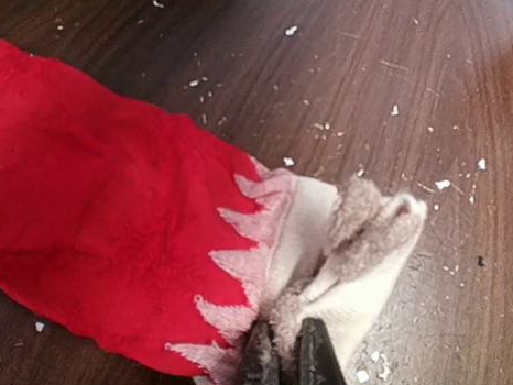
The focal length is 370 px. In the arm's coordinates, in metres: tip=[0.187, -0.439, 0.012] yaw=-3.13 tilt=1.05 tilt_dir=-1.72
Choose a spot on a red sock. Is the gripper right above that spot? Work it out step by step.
Red sock: at (67, 191)
Where the gripper would land: (288, 335)
Error right in the image: about -0.063 m
Error up in the image: about 0.029 m
Image right, in the arm's axes = (cos(yaw), sin(yaw)) = (cos(-3.13), sin(-3.13)) = (-1.000, -0.012)
Image up, in the arm's axes = (-sin(yaw), cos(yaw)) = (0.012, -1.000)
Move = error right * image right + error up * image up = -0.063 * (-1.000, -0.012) + 0.029 * (0.012, -1.000) = (0.063, -0.028) m
Goal = tip + move = (0.187, -0.439) + (0.063, -0.028) = (0.250, -0.467) m
Distance to move = sqrt(0.063^2 + (-0.028)^2) = 0.069 m
Lined up (within 0.02 m)? 0.069 >= 0.02, so no
